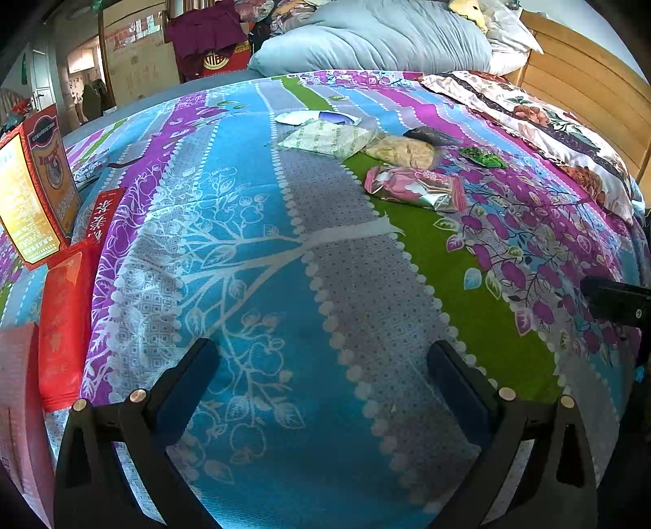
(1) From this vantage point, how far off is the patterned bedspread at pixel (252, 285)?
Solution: 12.6 centimeters.
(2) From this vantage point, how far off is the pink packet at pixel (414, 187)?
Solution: 16.5 centimeters.
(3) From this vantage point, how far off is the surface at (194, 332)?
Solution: 10.7 centimeters.
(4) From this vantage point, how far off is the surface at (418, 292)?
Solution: 12.5 centimeters.
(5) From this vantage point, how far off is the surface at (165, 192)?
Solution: 17.9 centimeters.
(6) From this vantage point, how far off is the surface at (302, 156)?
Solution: 22.0 centimeters.
